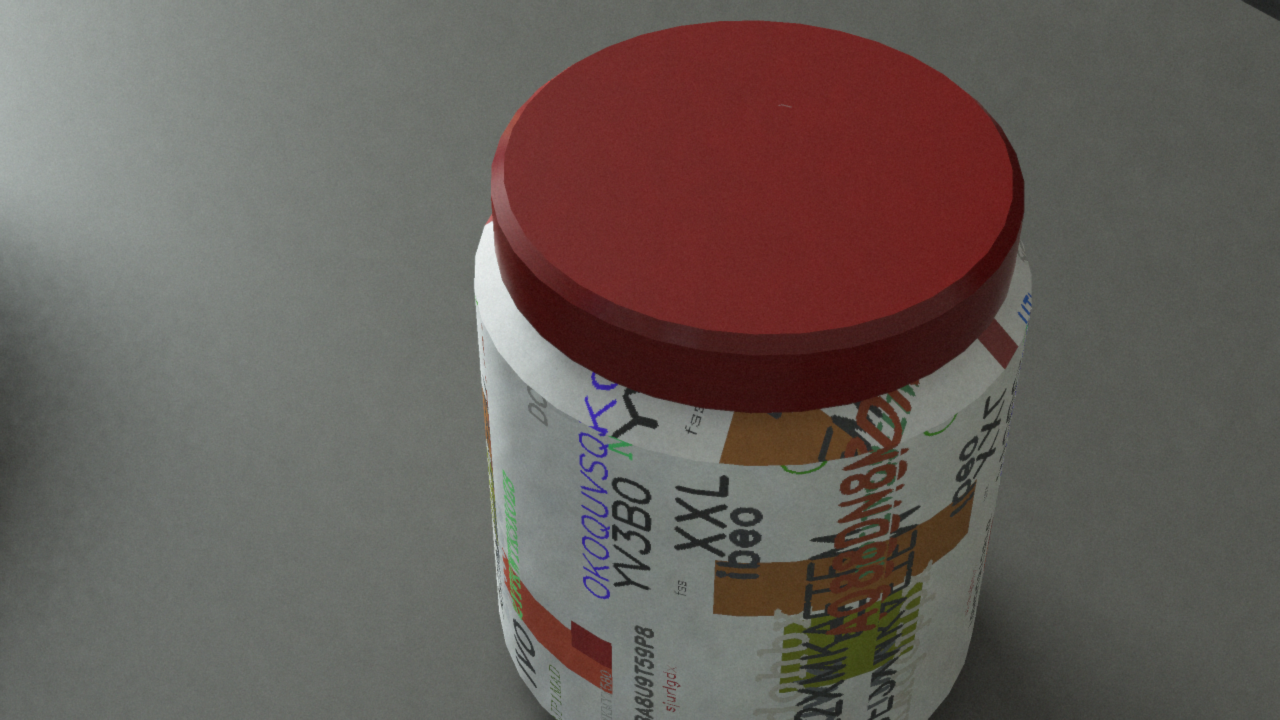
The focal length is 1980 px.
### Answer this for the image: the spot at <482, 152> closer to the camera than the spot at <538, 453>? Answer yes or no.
no

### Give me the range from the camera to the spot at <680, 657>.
Roughly 30.8 cm from the viewpoint.

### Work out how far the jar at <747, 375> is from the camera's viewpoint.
26.9 cm from the camera.

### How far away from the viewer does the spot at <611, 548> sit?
The spot at <611, 548> sits about 29.7 cm away.

